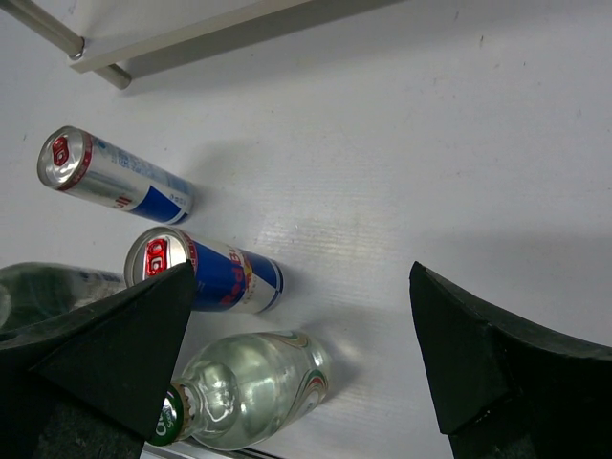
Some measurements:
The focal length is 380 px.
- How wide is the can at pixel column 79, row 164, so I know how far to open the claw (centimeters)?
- 4.9 cm
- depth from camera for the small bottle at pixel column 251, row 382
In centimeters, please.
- About 20.4 cm.
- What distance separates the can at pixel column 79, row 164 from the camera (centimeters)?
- It's 28.2 cm away.
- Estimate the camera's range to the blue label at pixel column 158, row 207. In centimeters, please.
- I'd estimate 36.0 cm.
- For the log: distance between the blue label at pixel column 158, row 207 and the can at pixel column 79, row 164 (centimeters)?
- My estimate is 8.8 cm.
